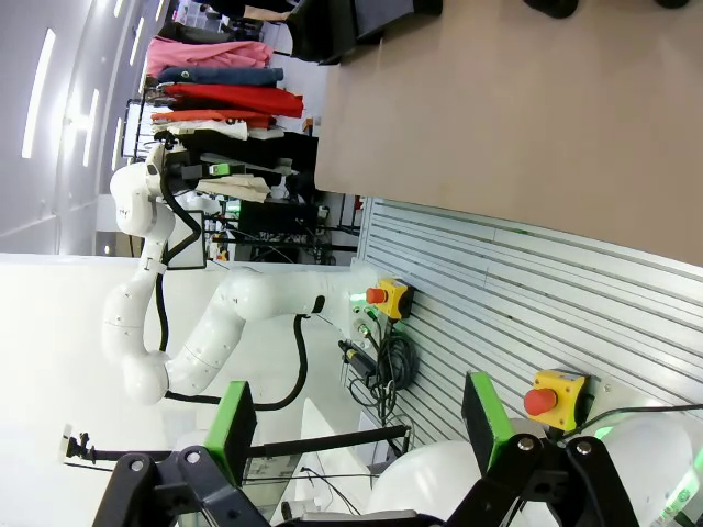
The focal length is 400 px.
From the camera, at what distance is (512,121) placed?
19.46 inches

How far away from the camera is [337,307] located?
1011mm

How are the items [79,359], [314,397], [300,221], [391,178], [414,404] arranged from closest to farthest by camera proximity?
[391,178] → [414,404] → [79,359] → [314,397] → [300,221]

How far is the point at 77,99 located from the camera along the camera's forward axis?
3.441 m

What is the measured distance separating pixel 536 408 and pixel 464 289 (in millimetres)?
334

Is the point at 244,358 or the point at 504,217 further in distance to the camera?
the point at 244,358

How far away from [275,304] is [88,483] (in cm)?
109.6

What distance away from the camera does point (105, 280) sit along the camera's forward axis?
106.7 cm

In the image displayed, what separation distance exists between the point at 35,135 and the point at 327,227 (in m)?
3.062

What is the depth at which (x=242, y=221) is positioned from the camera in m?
3.136

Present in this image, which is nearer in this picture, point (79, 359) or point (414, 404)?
point (414, 404)

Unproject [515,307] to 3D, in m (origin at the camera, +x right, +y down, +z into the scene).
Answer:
(0.287, 0.064, 0.658)

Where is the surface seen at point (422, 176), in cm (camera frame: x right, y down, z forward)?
(12.4, -16.8, 68.5)

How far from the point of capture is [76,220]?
376.7cm

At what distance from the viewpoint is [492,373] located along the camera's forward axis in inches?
27.54

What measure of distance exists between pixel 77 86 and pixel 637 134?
4.935 m

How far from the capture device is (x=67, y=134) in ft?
11.132

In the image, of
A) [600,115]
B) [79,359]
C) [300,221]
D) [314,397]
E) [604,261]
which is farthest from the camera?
[300,221]

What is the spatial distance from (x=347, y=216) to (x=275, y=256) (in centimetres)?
97.7

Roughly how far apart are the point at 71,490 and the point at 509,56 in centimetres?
181.5

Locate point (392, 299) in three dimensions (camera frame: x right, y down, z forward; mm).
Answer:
(93, 64, 909)

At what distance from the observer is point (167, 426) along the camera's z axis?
47.58 inches

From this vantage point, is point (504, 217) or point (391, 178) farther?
point (391, 178)
